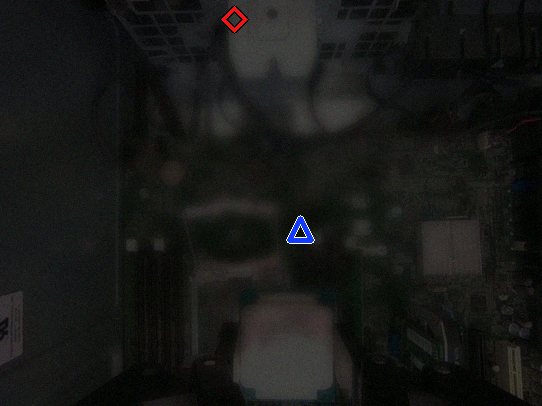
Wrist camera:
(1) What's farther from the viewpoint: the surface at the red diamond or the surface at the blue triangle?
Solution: The surface at the blue triangle
